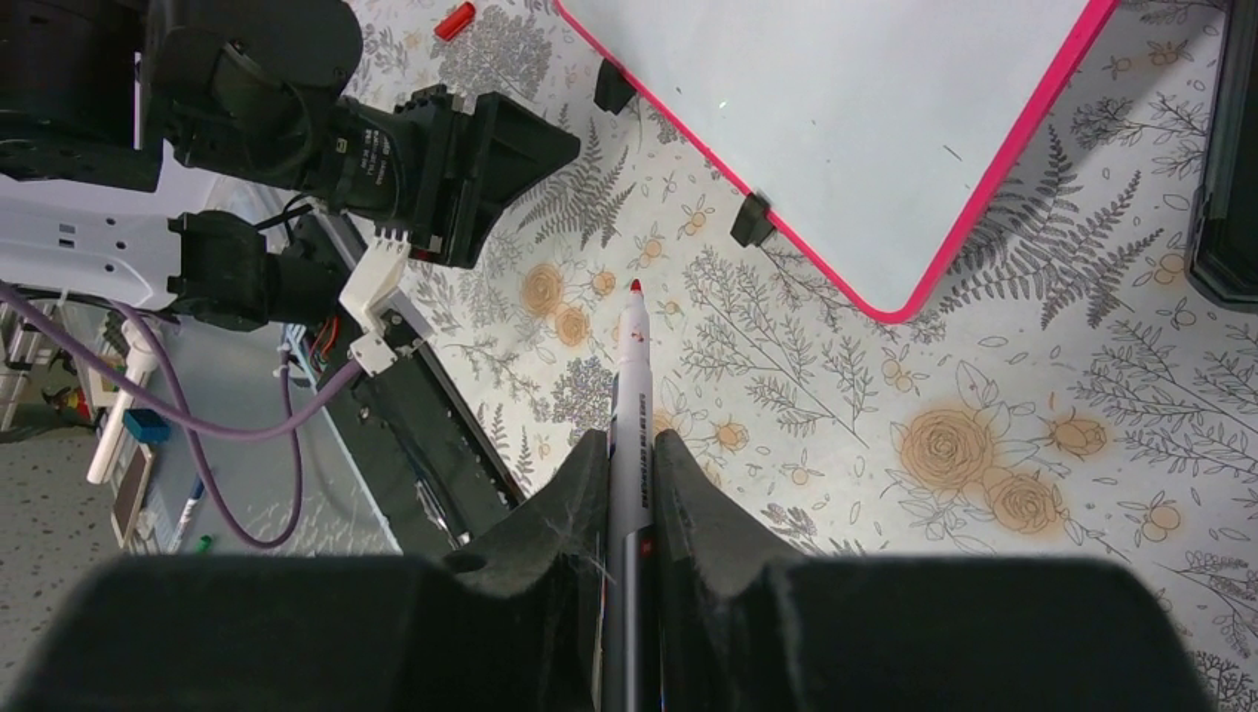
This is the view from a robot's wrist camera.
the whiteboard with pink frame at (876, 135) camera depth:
26 centimeters
